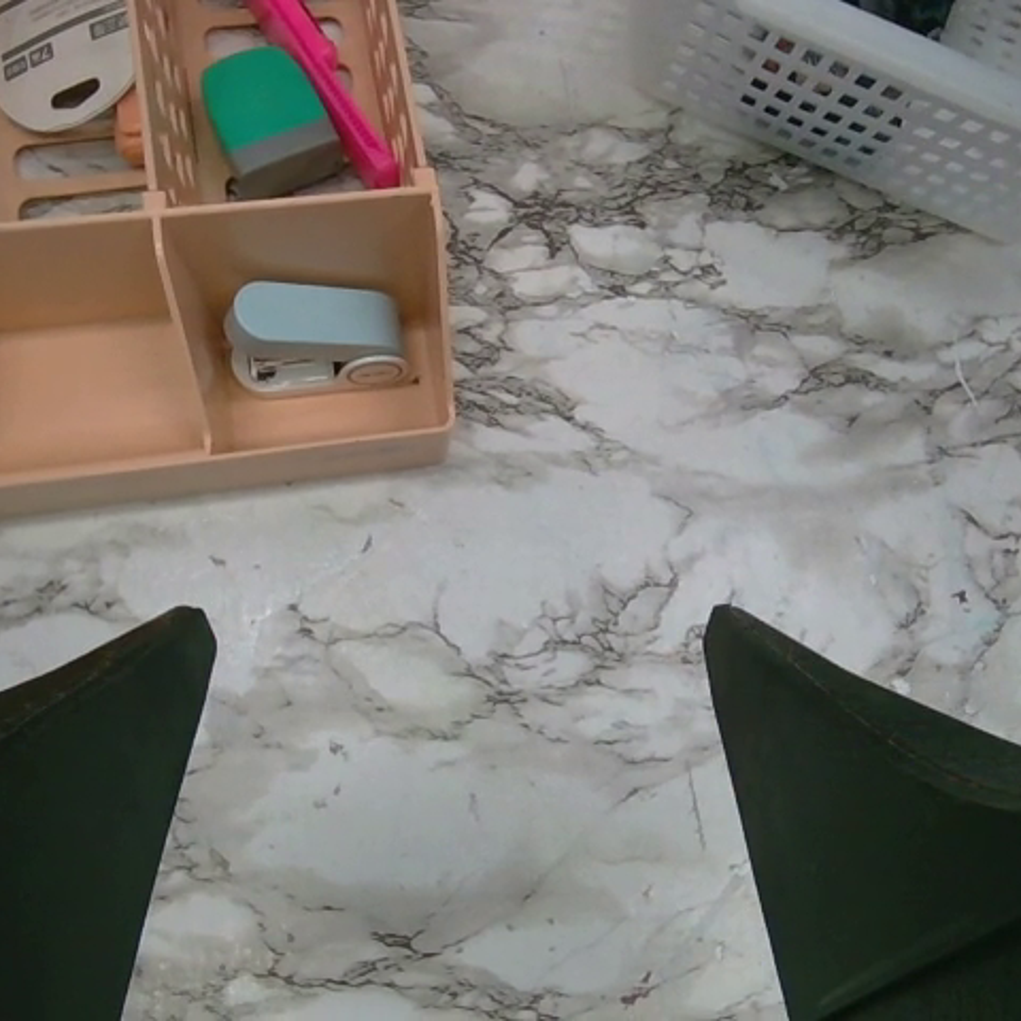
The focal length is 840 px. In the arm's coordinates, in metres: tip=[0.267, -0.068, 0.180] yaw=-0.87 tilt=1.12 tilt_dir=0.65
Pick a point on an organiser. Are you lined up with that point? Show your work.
Organiser: pixel (18, 356)
Spot straight below the gripper: (427, 681)
Error right in the picture ≈ -0.147 m
Error up in the picture ≈ 0.110 m
Picture right, in the arm's axes = (cos(yaw), sin(yaw)) = (cos(-0.87), sin(-0.87)) = (0.645, -0.764)
Picture up, in the arm's axes = (-sin(yaw), cos(yaw)) = (0.764, 0.645)
Move = error right * picture right + error up * picture up = -0.147 * (0.645, -0.764) + 0.110 * (0.764, 0.645) = (-0.011, 0.183) m
Target = tip + move = (0.267, -0.068) + (-0.011, 0.183) = (0.256, 0.115) m
Distance to move = sqrt((-0.011)^2 + 0.183^2) = 0.183 m
Lined up (within 0.02 m)? 0.183 >= 0.02, so no
